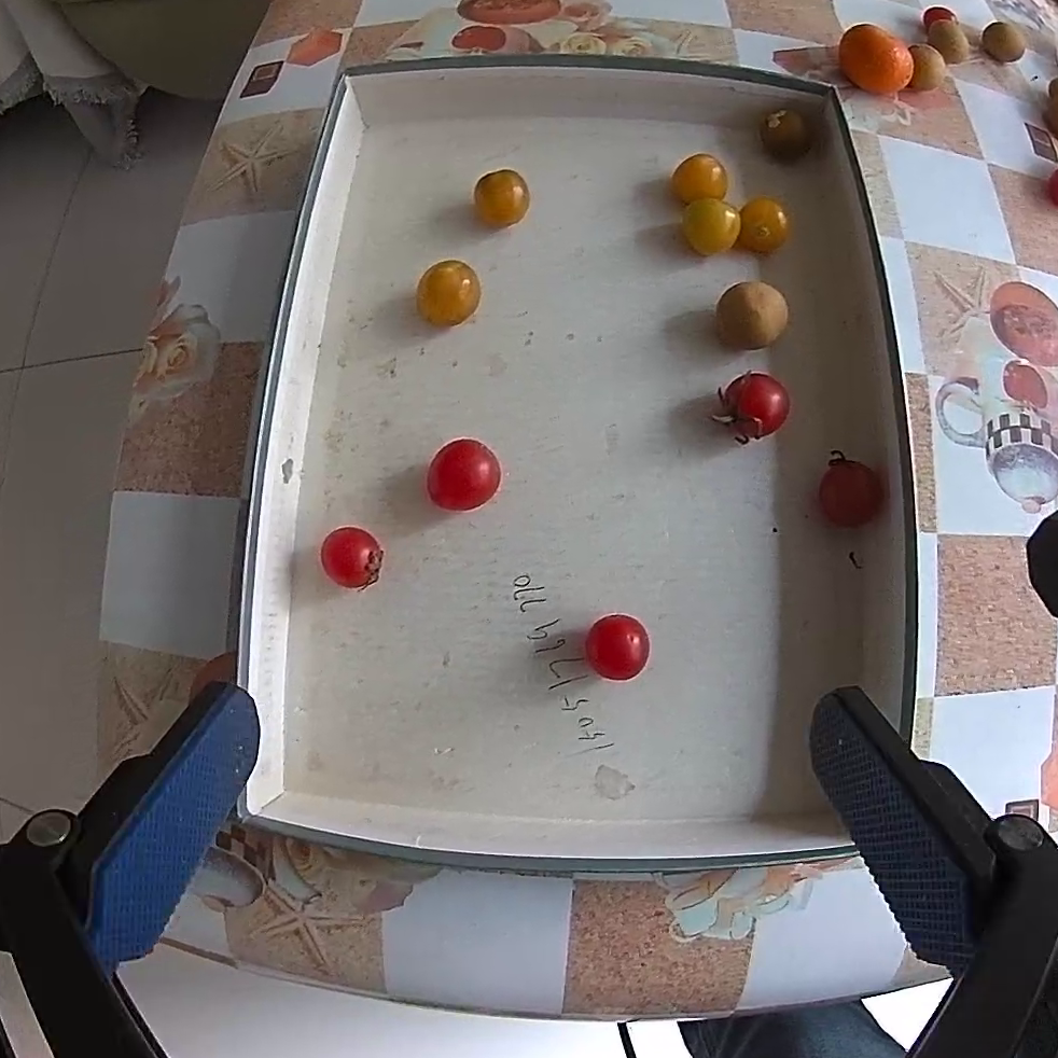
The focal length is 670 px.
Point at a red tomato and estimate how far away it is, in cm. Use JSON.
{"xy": [461, 477], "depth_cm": 20.8}
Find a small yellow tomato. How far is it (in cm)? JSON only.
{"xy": [449, 293], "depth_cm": 22.2}
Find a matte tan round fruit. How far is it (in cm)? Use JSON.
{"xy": [749, 312], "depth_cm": 21.1}
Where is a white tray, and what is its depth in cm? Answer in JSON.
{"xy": [419, 726], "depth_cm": 21.1}
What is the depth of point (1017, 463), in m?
0.221
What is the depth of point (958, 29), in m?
0.242
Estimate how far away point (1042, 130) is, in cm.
25.3
